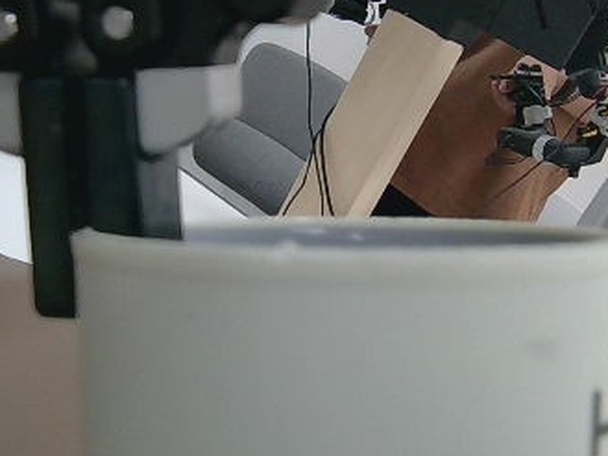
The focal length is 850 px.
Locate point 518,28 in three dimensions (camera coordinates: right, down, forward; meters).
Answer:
(0.269, -0.251, 1.071)

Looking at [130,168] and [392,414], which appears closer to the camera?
[392,414]

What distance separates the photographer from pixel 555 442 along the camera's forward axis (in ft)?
0.36

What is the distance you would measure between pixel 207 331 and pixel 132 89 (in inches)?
1.66

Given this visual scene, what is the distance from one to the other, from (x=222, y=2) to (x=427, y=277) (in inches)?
1.98

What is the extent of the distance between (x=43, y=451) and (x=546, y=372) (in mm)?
445

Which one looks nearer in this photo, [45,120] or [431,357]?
[431,357]

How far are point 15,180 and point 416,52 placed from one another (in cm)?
54.7

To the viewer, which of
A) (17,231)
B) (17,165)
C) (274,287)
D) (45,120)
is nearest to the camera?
(274,287)

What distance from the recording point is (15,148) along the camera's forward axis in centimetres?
13.2

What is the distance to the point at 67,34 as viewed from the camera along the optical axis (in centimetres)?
12.7

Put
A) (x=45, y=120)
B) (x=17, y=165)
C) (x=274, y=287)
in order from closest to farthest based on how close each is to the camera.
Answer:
(x=274, y=287), (x=45, y=120), (x=17, y=165)

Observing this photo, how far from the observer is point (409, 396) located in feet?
0.33

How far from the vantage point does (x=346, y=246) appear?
194mm

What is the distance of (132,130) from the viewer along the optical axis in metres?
0.13

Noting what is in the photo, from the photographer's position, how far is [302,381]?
102 millimetres

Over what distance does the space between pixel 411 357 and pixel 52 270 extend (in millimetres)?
60

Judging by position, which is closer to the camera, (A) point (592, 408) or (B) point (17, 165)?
(A) point (592, 408)

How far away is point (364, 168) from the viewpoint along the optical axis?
3.888 ft

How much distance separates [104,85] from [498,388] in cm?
7.0

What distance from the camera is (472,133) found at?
1534 mm

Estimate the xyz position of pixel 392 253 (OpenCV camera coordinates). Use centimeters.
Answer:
(1.0, 0.3, 10.0)

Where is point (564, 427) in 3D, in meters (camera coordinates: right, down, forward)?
(0.034, 0.026, 0.111)
